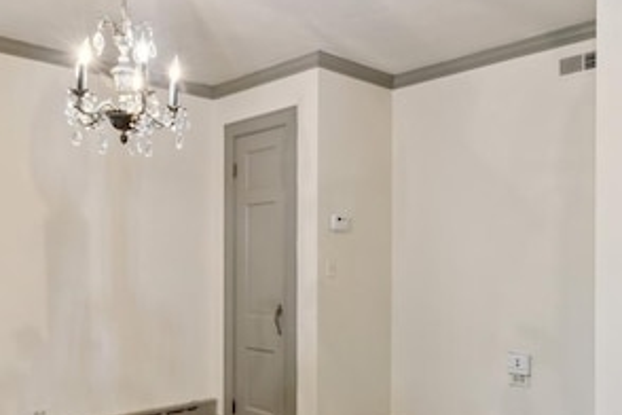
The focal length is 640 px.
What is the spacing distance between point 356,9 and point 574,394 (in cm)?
251

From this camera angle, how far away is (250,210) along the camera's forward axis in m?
4.76

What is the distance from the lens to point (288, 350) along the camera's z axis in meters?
4.32

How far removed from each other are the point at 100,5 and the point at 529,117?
2575mm

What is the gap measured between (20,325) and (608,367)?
3.30 m

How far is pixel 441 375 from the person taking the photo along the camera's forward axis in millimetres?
4361

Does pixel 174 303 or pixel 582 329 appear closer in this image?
pixel 582 329

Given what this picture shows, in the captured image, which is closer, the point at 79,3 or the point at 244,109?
the point at 79,3

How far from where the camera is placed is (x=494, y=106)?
426cm

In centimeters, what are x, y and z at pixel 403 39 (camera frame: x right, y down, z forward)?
(55, -100, 412)

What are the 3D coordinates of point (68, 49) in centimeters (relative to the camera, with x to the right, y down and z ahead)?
(-156, -99, 417)

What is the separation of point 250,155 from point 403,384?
6.57 feet

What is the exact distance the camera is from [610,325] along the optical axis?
287 centimetres

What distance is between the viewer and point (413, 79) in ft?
15.4

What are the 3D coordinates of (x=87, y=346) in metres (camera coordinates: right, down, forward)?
(-1.51, 0.94, 4.15)

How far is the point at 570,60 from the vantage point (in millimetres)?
3921

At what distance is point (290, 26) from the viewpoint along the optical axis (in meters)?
3.88

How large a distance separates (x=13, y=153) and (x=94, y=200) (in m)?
0.59

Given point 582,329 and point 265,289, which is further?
point 265,289

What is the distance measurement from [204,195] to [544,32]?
8.38 feet

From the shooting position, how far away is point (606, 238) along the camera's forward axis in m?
2.93
